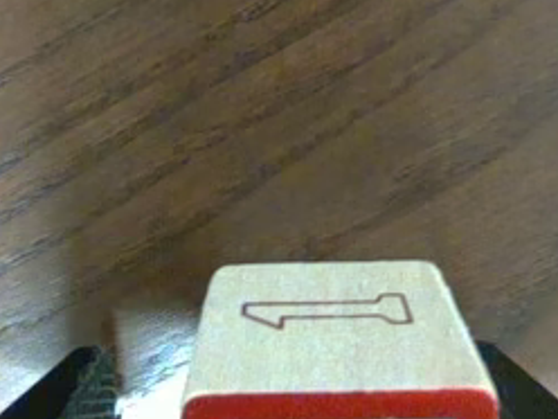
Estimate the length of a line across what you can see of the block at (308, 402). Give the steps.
Actual size: about 2.9 cm
Edges: (183, 402), (496, 402)
Apparent size = 496 - 183 = 313 px
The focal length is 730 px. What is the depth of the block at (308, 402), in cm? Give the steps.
Distance = focal length * actual size / apparent size = 730 * 2.9 / 313 = 6.8 cm
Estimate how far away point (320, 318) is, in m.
0.079
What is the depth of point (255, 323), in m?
0.079
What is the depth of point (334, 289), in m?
0.086
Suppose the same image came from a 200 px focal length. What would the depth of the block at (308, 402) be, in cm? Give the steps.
Distance = focal length * actual size / apparent size = 200 * 2.9 / 313 = 1.9 cm
